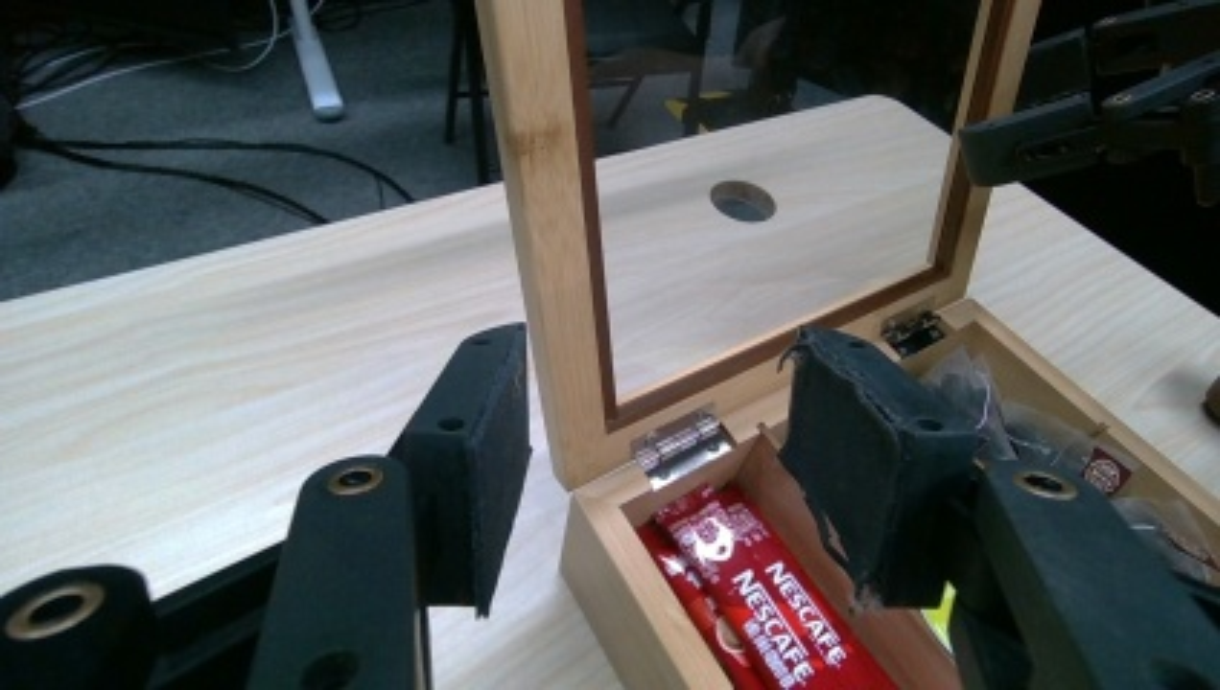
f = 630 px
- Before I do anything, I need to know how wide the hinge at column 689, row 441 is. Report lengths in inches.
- The hinge at column 689, row 441: about 0.8 inches.
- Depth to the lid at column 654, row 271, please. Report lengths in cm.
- Its depth is about 21.1 centimeters.
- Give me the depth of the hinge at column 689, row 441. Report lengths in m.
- Somewhere near 0.236 meters.
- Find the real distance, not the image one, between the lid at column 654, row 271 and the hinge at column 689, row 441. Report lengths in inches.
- Approximately 2.7 inches.
